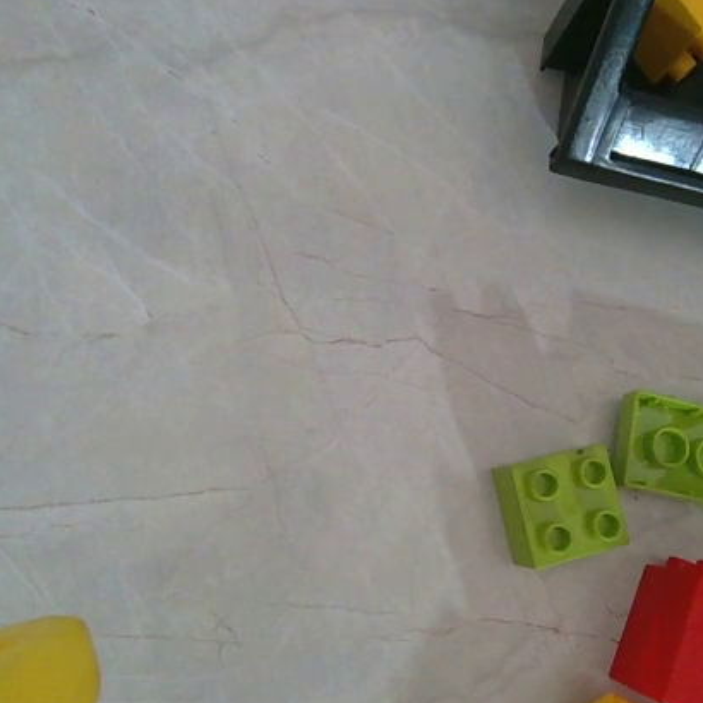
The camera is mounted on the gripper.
[request] In a selfie-style mirrored version of this photo, is the lime green lego at pixel <559, 498> on the left side?
[reply] yes
[request] Would the lime green lego at pixel <559, 498> be left of centre in a horizontally flipped copy of this image?
[reply] yes
